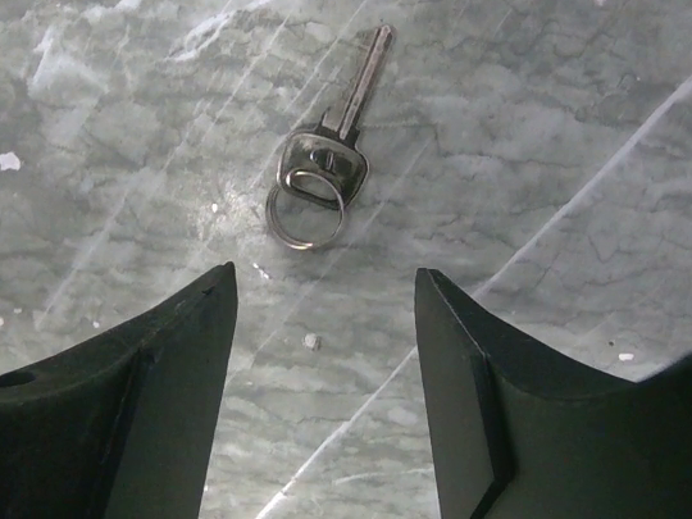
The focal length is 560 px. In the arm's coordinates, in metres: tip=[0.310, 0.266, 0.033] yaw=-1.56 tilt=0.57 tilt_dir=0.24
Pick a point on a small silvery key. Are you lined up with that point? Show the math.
Small silvery key: at (324, 160)
Spot straight below the gripper: (340, 247)
Offset right in the picture ≈ -0.004 m
Offset up in the picture ≈ 0.028 m
Picture right, in the arm's axes = (cos(yaw), sin(yaw)) = (cos(-1.56), sin(-1.56)) = (0.011, -1.000)
Picture up, in the arm's axes = (-sin(yaw), cos(yaw)) = (1.000, 0.011)
Move = offset right × picture right + offset up × picture up = -0.004 × (0.011, -1.000) + 0.028 × (1.000, 0.011) = (0.028, 0.004) m
Target = tip + move = (0.310, 0.266) + (0.028, 0.004) = (0.338, 0.270) m
Length of the move = √(0.028² + 0.004²) = 0.028 m
Lined up (within 0.02 m)? 0.028 ≥ 0.02, so no
